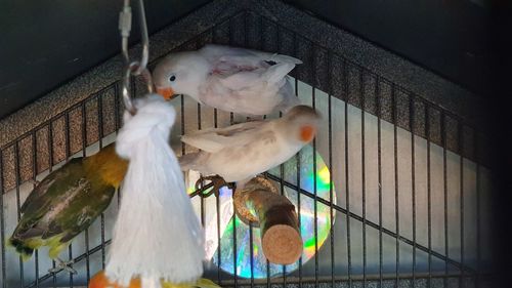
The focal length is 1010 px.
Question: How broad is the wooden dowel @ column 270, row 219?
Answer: around 3.3 cm

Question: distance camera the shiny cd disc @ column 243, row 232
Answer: around 91.8 cm

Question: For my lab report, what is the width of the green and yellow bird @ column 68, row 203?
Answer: around 4.9 cm

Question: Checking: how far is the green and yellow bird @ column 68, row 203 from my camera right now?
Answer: around 75.8 cm

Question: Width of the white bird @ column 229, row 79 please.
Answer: around 5.3 cm

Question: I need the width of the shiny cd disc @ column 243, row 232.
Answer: around 12.5 cm

